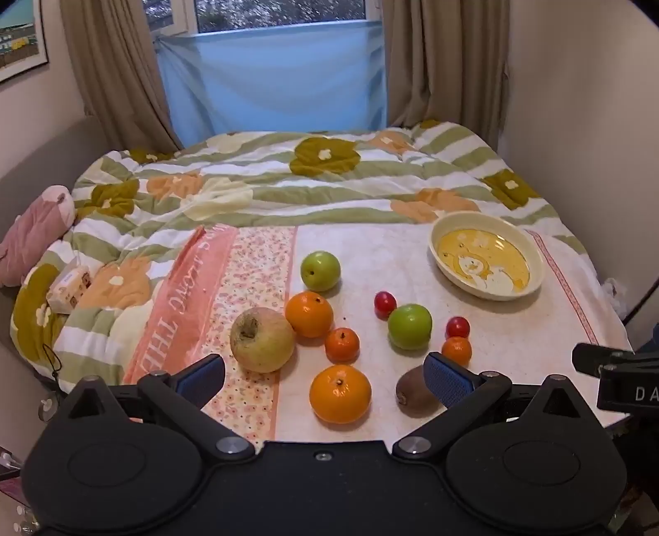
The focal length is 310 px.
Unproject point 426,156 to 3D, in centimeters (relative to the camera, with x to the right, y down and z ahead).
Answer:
(35.8, -41.2, 105.2)

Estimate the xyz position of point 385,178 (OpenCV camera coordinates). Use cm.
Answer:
(18.1, -28.9, 96.2)

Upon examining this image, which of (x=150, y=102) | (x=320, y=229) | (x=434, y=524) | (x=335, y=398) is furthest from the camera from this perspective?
(x=150, y=102)

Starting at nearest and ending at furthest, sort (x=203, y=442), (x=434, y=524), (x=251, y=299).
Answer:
(x=434, y=524)
(x=203, y=442)
(x=251, y=299)

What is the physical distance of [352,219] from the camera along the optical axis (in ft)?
2.77

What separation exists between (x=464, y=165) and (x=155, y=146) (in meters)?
1.49

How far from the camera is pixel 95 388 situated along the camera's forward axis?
7.2cm

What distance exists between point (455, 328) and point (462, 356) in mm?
41

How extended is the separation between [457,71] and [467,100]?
0.20 metres

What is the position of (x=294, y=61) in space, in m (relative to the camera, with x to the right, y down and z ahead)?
(-0.166, -1.035, 1.291)

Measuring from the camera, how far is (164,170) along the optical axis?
1.12m

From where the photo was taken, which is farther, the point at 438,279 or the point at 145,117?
the point at 145,117

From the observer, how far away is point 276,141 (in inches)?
46.58

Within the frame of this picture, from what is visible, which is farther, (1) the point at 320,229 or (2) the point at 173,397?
(1) the point at 320,229

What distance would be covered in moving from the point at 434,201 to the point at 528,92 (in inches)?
33.53

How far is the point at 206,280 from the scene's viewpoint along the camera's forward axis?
45.0 centimetres

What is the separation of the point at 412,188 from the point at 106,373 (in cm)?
99.2

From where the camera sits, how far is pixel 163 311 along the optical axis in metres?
0.35

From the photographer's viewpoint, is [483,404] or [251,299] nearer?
[483,404]

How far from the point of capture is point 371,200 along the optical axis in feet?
2.95

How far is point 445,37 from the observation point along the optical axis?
100.5cm

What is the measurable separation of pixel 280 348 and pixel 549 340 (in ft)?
1.18

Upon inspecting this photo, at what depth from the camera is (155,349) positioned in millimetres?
311
